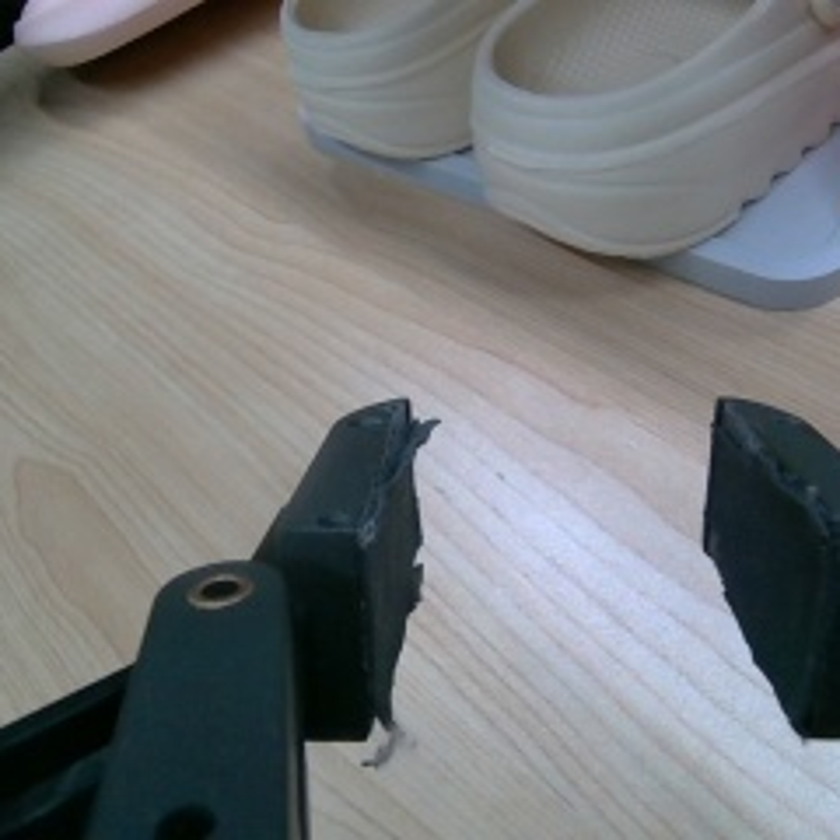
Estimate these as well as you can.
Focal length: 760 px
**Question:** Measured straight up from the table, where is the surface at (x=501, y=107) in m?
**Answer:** 0.061

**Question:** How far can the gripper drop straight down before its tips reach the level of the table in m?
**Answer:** 0.084

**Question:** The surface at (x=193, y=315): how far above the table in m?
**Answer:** 0.000

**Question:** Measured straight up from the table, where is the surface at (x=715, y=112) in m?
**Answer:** 0.053

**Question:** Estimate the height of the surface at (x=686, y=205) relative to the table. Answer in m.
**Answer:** 0.031

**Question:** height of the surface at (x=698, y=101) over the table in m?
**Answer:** 0.058

